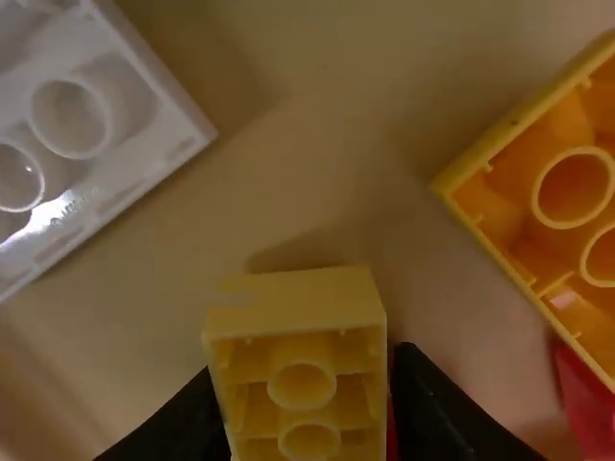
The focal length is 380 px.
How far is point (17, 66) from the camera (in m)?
0.063
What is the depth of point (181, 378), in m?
0.101
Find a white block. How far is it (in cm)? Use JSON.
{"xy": [72, 125], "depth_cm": 6.5}
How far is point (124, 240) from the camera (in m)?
0.084
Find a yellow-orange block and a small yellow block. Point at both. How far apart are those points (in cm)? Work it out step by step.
Yellow-orange block: at (568, 202), depth ≈ 6.6 cm
Small yellow block: at (301, 307), depth ≈ 7.1 cm
Gap in the image plane ≈ 5.1 cm
Depth gap = 7.1 - 6.6 = 0.5 cm
Total distance = √(gap in the image plane² + depth gap²) = √(5.1² + 0.5²) = 5.1 cm
